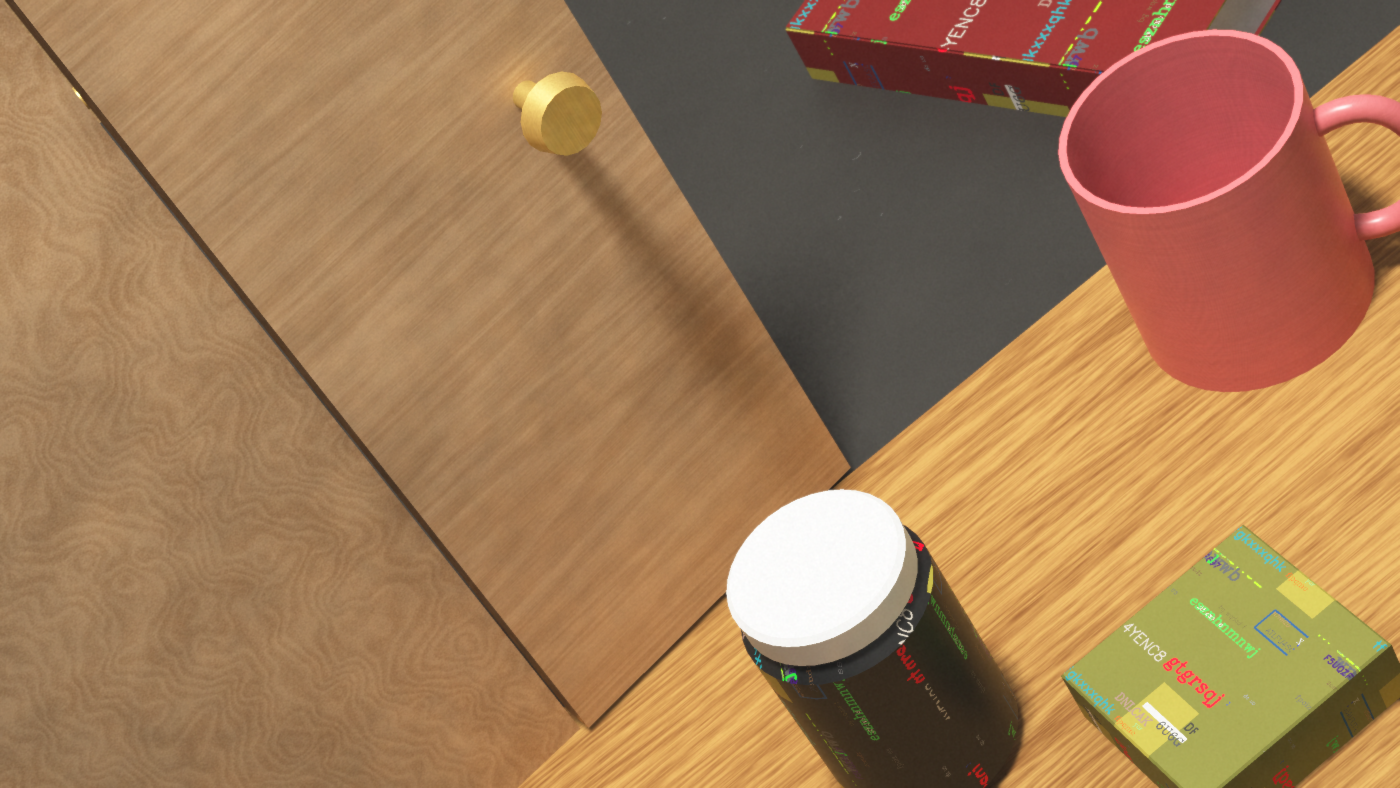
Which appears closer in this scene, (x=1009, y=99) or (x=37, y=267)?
(x=37, y=267)

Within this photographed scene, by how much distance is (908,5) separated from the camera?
1251 millimetres

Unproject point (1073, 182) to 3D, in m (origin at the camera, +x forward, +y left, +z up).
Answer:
(1.033, -0.134, 0.076)

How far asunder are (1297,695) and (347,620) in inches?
12.91

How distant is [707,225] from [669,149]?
61 mm

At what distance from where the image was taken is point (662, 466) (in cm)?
106.6

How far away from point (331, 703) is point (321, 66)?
0.243 metres

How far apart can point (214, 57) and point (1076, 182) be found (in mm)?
321

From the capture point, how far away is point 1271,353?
41.48 inches

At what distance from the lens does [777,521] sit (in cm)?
97.1

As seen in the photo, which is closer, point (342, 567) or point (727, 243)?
point (342, 567)

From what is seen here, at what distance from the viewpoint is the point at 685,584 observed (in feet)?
3.597

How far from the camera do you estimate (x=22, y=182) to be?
2.860ft

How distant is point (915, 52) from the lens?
1234mm

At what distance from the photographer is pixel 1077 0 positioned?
3.955ft

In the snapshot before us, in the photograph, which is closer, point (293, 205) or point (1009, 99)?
point (293, 205)

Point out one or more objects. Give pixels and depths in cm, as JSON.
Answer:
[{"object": "jar", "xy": [870, 647], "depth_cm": 94.0}]

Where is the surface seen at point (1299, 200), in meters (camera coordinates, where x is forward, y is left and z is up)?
(1.017, -0.211, 0.068)
